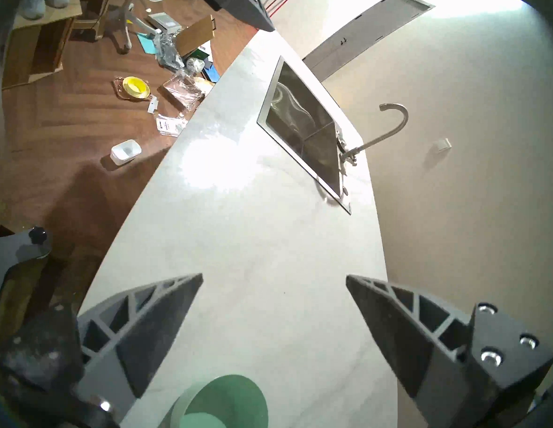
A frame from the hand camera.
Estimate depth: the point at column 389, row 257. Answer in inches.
~44.4 inches
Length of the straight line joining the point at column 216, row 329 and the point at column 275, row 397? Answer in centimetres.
~15.0 centimetres
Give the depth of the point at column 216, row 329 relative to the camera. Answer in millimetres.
~291 millimetres
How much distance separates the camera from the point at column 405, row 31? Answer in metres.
~1.941 metres
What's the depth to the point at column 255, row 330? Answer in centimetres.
~33.5 centimetres
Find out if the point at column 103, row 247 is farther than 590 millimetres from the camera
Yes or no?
yes
